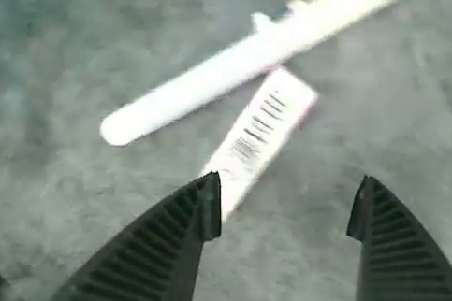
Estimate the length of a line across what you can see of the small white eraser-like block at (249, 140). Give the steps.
Physical size ≈ 1.7 cm
Opposite edges: (231, 128), (272, 157)
Size in pixels = √((272 − 231)² + (157 − 128)²) = 50 px
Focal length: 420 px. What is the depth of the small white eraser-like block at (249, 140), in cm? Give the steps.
Distance = focal length × physical size ÷ size in pixels = 420 × 1.7 ÷ 50 = 14.3 cm
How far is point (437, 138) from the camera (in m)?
0.157
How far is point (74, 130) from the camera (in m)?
0.153
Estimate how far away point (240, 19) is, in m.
0.144
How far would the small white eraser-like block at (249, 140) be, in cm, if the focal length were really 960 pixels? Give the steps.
Distance = focal length × physical size ÷ size in pixels = 960 × 1.7 ÷ 50 = 32.6 cm
